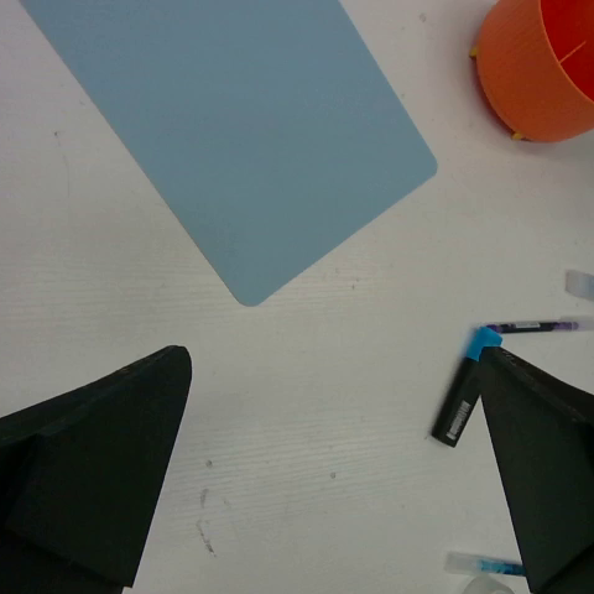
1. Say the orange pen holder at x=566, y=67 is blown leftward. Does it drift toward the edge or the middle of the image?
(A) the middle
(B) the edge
A
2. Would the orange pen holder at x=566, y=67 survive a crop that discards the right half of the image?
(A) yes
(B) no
B
